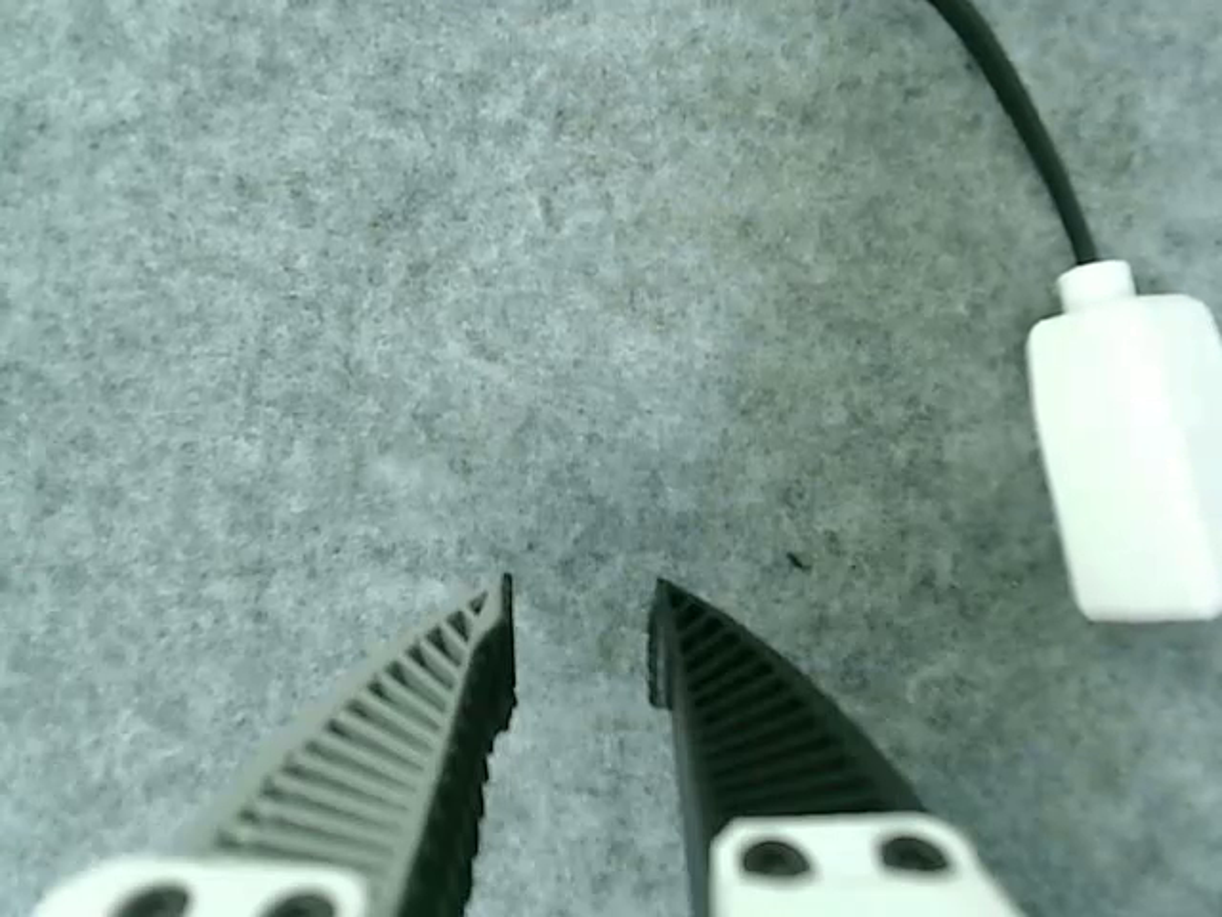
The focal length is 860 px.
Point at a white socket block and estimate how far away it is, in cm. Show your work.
Position in the image: (1127, 367)
Endpoints: (1124, 262), (1124, 621)
Apparent size = 621 - 262 = 359 px
True size: about 5.7 cm
Depth = focal length * true size / apparent size = 860 * 5.7 / 359 = 13.7 cm
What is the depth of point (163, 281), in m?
0.15
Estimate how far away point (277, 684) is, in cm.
14.9
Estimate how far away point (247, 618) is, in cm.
14.9
